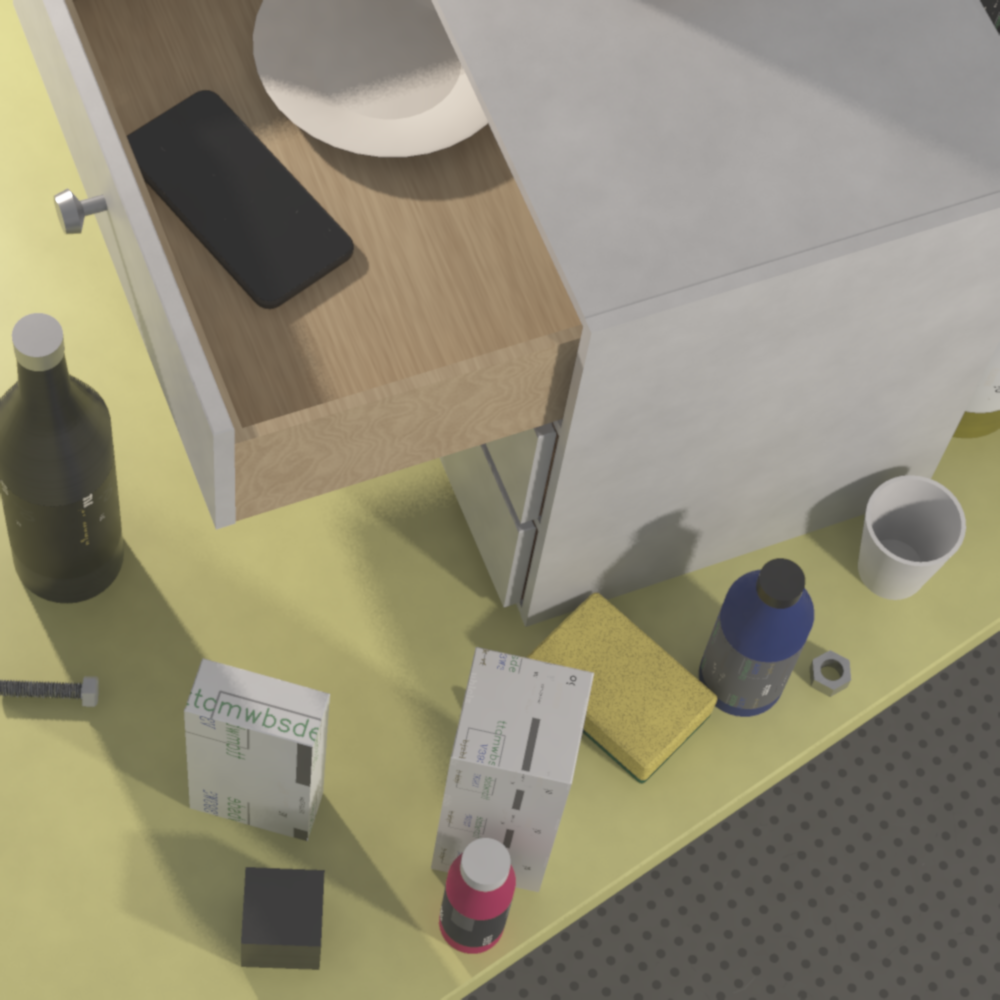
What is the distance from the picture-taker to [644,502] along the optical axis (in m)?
1.738

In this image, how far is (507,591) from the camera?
1.822 m

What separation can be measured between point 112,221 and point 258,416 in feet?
0.470

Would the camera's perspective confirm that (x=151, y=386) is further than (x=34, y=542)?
Yes

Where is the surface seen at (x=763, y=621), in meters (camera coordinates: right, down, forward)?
(0.169, 0.078, 1.724)

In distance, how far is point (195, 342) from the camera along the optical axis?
1483 millimetres

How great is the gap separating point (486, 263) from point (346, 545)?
0.962ft

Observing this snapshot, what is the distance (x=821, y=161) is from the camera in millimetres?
1557

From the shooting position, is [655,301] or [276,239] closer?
[655,301]

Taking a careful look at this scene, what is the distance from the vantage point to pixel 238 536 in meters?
1.866

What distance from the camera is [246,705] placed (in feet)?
5.331

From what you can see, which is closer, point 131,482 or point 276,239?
point 276,239

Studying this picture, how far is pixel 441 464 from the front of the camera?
1.904 metres

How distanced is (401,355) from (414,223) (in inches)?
3.73

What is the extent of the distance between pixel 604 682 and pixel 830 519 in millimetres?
217

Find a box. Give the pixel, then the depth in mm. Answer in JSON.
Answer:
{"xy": [256, 749], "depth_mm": 1646}

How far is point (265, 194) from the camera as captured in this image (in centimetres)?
165.8

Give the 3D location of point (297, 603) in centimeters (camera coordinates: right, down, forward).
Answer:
(-13.9, 7.1, 184.7)

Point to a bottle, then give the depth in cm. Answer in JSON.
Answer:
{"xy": [757, 638], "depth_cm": 173.2}
